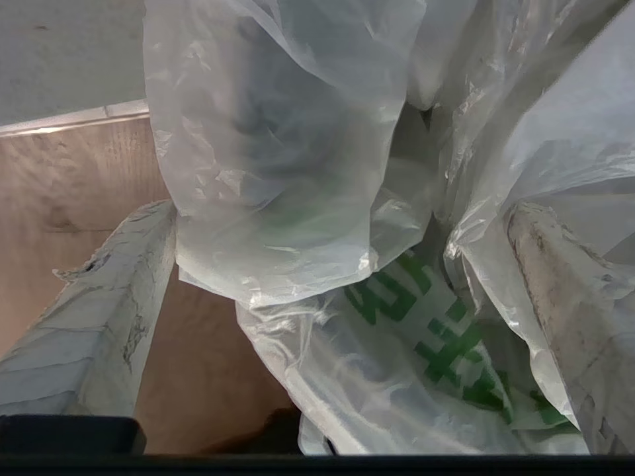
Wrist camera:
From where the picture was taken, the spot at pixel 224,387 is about 23.6 inches away.
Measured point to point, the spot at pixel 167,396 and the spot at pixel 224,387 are 4.7 inches apart.
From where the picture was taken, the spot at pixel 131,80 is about 13.5 inches away.
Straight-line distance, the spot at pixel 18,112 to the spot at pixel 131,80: 4.0 inches.
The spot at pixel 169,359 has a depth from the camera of 24.2 inches.
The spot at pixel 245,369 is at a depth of 22.4 inches.
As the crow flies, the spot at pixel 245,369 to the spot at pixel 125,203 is 10.4 inches.
